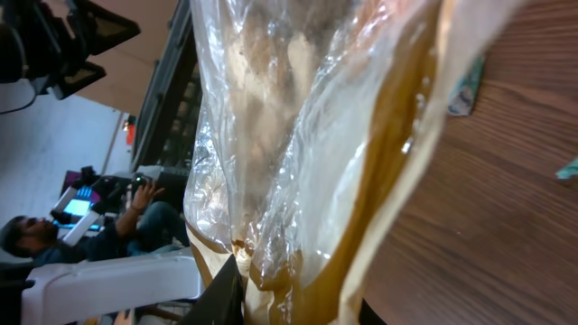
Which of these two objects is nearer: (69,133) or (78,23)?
(78,23)

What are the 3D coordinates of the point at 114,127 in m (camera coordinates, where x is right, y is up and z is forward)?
(-1.942, 0.378, 3.285)

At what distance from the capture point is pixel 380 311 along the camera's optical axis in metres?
0.357

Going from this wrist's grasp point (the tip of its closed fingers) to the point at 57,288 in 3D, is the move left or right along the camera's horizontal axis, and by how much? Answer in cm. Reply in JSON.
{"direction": "left", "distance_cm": 25.0}

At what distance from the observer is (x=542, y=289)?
24.3 centimetres

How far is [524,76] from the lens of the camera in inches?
11.65

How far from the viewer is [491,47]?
33.1 centimetres

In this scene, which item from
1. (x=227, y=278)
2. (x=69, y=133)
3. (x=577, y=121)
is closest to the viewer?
(x=227, y=278)

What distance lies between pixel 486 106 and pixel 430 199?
0.391 feet

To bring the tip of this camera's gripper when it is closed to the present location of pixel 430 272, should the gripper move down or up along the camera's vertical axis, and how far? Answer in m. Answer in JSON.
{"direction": "down", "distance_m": 0.088}

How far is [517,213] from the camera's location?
271 mm

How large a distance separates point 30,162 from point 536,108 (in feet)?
12.929

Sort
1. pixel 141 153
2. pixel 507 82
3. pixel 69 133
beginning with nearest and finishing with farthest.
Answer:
pixel 507 82 → pixel 141 153 → pixel 69 133

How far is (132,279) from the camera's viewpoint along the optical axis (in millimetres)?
354

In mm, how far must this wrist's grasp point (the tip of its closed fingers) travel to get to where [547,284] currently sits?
271

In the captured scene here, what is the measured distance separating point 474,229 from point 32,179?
388.9 cm

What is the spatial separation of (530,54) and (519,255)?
0.661 feet

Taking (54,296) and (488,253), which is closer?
(488,253)

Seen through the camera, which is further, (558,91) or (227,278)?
(558,91)

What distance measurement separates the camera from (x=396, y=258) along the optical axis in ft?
1.180

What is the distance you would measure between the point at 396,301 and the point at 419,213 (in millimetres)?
107

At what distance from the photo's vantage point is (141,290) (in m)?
0.355

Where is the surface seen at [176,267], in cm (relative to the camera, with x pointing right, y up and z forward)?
(-14.3, -13.8, 37.9)

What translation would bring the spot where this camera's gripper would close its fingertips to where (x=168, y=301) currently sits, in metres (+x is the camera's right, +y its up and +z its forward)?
(-0.149, -0.142, 0.274)

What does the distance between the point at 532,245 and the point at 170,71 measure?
50.2cm

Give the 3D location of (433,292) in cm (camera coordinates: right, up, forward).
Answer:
(15.8, -14.2, 31.3)

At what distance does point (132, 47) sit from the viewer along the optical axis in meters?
0.768
